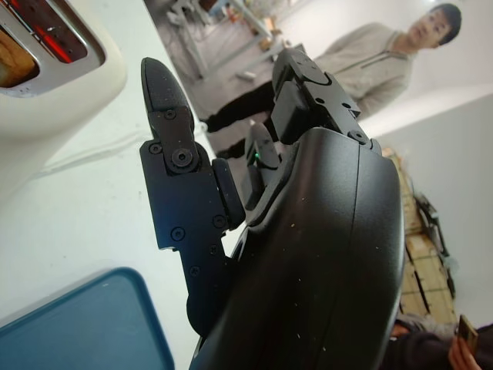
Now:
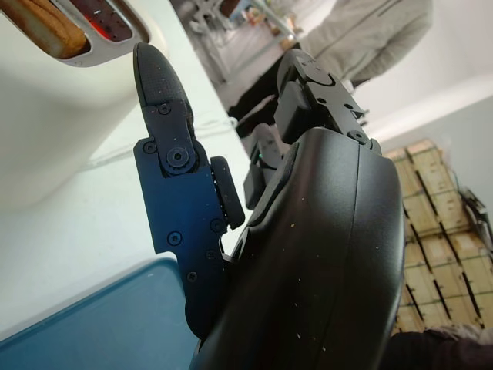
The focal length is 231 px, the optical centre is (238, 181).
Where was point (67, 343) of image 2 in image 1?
[16, 355]
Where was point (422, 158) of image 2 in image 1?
hidden
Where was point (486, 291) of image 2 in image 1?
[435, 289]
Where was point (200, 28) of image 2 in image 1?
[178, 20]
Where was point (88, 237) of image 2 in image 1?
[39, 248]
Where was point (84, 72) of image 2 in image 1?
[30, 101]
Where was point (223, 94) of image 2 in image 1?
[199, 90]
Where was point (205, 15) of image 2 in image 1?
[183, 8]
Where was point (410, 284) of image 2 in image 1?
hidden
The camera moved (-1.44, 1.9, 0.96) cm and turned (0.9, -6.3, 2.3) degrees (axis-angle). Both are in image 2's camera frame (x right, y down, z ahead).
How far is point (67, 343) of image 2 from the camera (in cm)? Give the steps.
Same point in image 1: (16, 355)
Lens distortion: too large to triangulate
Estimated depth: about 17.8 cm
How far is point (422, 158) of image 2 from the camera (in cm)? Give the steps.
Same point in image 1: hidden, so can't triangulate
Estimated depth: about 275.8 cm
